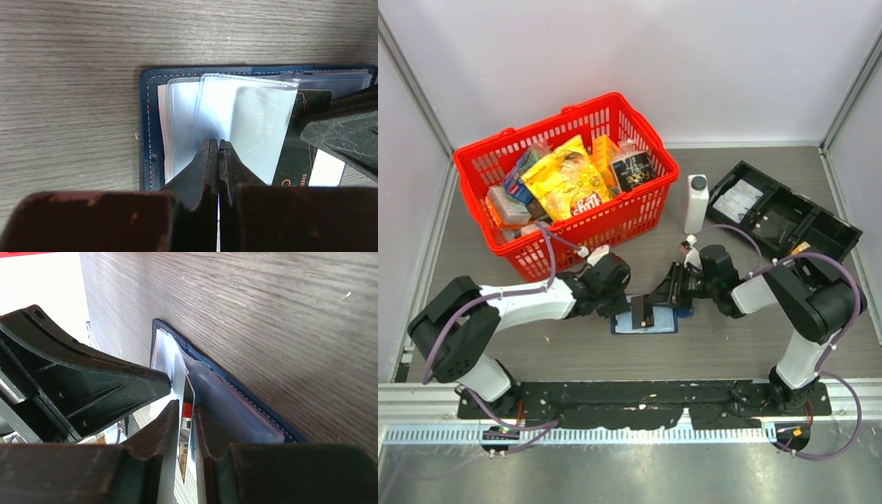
With the gripper as reference, the dark credit card located at (300, 148) sits to the right.
I need to move sideways to line up with the holder located at (149, 120), and the move is 3 centimetres to the left.
The forward distance from the fingertips along the gripper's axis to the dark credit card located at (300, 148) is 1 centimetre.
The holder located at (149, 120) lies at roughly 13 centimetres from the camera.
